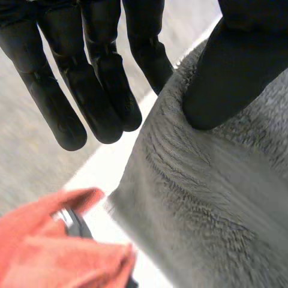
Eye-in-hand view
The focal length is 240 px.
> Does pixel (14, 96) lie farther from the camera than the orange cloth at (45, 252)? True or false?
True.
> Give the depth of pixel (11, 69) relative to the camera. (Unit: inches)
22.7
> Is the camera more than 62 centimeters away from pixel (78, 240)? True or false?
False.
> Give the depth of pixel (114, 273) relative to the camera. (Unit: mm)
266
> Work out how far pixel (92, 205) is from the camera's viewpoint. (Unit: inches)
18.3
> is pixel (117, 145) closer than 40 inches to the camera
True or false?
True.
